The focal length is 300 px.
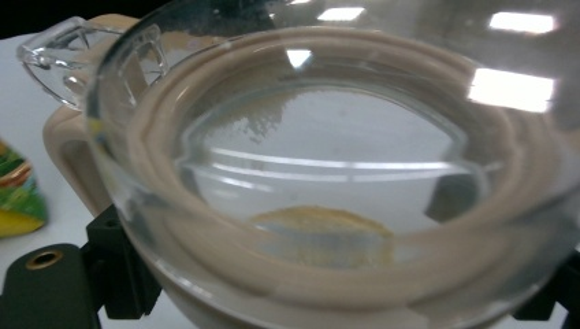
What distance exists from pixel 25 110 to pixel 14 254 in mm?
180

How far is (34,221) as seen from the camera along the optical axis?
0.185 m

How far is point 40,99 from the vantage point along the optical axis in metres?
0.301

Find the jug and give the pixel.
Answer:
(322,170)

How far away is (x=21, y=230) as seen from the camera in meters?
0.183

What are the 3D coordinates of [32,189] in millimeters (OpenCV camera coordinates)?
(-168, 16, 193)

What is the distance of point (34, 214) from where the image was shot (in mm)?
185

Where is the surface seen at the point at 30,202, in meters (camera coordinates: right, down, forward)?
(-0.163, 0.023, 0.187)

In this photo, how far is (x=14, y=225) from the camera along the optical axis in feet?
0.590

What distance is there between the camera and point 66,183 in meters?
0.214

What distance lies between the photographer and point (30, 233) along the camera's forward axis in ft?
0.608

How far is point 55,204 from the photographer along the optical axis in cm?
20.1
